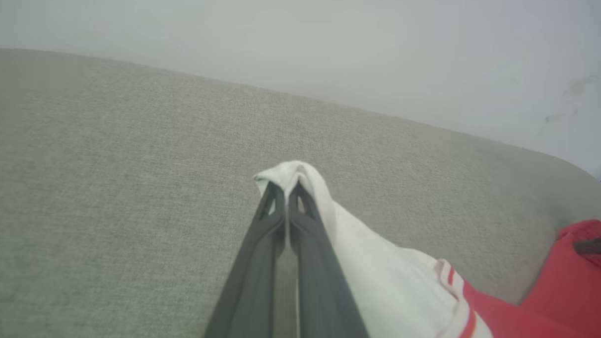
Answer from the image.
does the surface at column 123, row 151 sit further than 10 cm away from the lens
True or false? true
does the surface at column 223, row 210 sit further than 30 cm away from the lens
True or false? false
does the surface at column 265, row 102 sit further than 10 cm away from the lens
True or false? true
